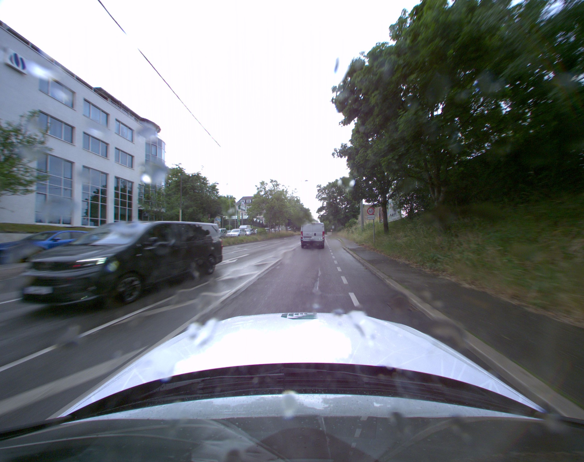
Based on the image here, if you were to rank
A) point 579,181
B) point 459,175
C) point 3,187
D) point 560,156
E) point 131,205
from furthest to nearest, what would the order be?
point 131,205 → point 3,187 → point 459,175 → point 560,156 → point 579,181

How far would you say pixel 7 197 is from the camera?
1620 centimetres

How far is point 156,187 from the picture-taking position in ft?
96.9

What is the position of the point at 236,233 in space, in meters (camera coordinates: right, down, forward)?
(-7.98, 0.55, 29.39)

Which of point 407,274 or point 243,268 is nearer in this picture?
point 407,274

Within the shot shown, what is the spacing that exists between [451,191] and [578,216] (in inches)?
274

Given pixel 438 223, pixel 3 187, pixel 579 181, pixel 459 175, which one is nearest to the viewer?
pixel 579 181

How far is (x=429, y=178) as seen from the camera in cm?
1098

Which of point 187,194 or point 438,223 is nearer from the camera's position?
point 438,223

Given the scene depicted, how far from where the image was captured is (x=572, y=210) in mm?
5718

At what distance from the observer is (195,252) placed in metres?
6.99

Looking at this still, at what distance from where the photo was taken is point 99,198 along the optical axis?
77.5ft

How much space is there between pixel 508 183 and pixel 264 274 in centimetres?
954

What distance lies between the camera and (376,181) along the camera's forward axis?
18.1 m

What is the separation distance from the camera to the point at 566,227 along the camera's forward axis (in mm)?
5221

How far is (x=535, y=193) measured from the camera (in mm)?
6821

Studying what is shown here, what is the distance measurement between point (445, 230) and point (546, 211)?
11.9ft

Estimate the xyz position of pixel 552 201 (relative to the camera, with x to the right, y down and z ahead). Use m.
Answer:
(7.58, -0.84, 6.46)

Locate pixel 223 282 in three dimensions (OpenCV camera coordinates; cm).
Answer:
(-211, 149, 630)

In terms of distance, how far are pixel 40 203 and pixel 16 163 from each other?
21.4 ft

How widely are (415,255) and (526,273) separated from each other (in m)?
4.93

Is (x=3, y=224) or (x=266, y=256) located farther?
(x=3, y=224)

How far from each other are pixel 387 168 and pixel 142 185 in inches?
1315
